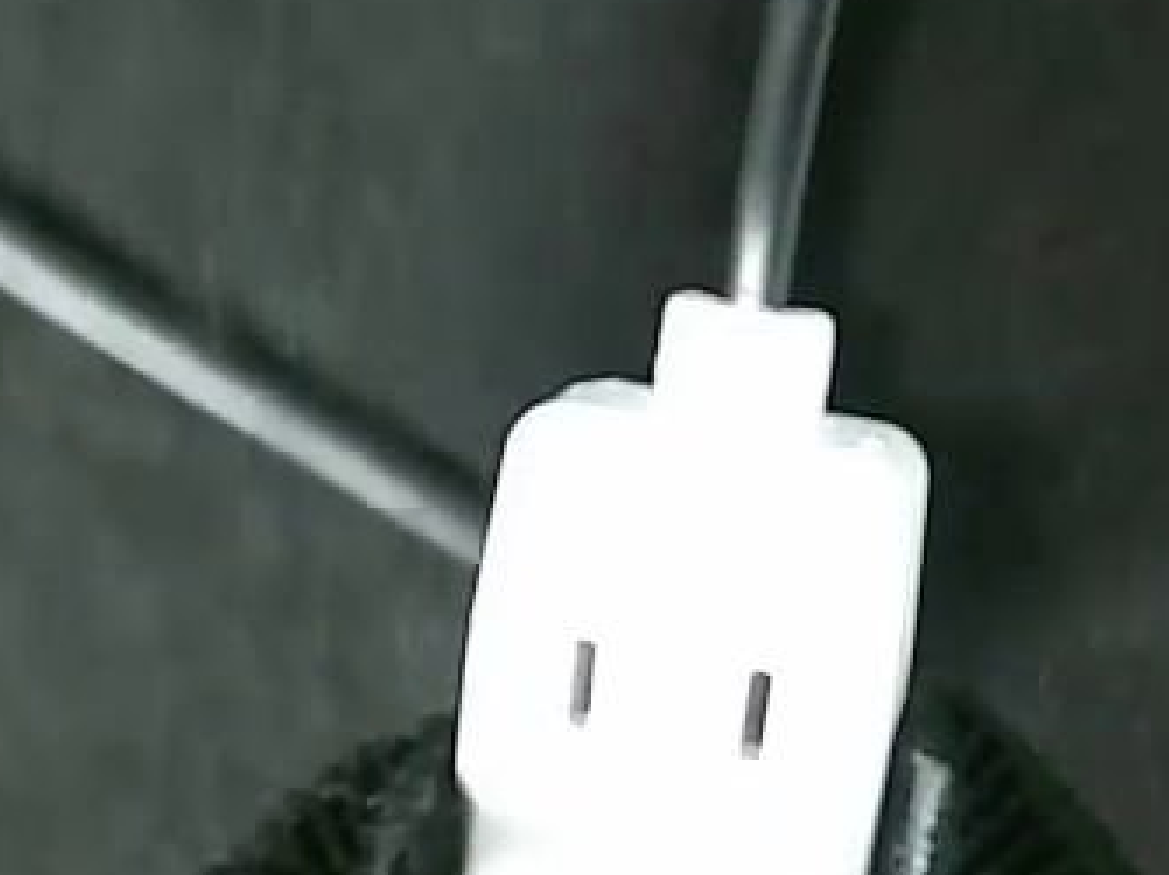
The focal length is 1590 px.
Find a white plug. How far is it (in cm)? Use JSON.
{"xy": [701, 572], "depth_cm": 11.1}
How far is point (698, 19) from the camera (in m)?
0.11
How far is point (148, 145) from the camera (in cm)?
11.5
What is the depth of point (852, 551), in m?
0.11
